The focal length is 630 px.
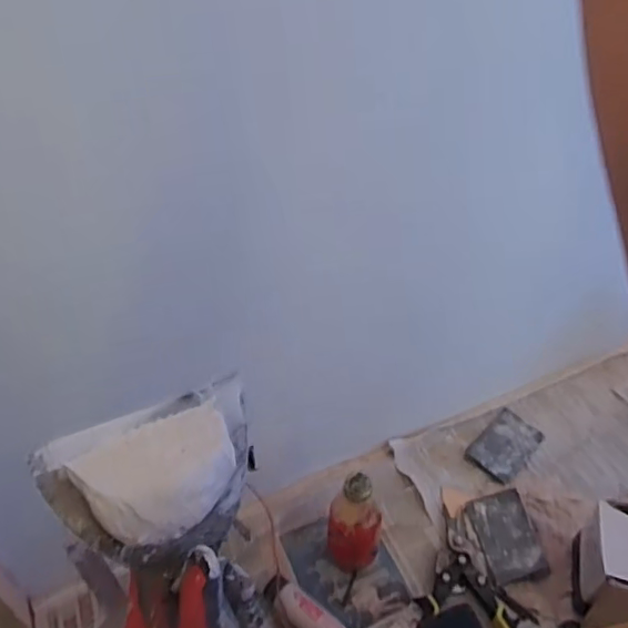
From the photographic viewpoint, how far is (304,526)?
829 millimetres

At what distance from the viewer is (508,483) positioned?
86.0 centimetres

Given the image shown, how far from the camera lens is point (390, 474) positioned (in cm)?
86.8

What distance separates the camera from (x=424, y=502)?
84.2cm

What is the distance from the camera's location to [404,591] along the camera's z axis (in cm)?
77.0

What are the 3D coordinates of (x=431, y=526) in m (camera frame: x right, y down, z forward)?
(0.153, 0.278, 0.824)

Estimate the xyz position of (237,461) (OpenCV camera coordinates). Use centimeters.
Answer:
(-5.4, 10.5, 45.0)

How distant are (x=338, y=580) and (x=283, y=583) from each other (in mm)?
79

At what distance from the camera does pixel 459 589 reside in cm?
76.9

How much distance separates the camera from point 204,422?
0.424m

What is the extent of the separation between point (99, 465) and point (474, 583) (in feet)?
1.775

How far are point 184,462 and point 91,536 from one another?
0.071 meters

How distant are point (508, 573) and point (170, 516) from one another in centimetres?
53.6

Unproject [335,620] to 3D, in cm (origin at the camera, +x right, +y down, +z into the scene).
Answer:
(2.5, 35.0, 72.0)

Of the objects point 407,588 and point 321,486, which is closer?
point 407,588

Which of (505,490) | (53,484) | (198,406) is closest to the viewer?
(53,484)

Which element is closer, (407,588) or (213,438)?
(213,438)

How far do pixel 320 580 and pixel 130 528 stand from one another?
454mm

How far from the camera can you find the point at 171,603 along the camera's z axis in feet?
1.319

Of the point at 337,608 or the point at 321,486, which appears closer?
the point at 337,608

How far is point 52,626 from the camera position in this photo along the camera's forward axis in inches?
28.60

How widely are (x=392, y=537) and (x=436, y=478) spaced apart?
10.1cm

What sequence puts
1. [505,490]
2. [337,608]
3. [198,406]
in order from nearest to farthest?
[198,406] < [337,608] < [505,490]
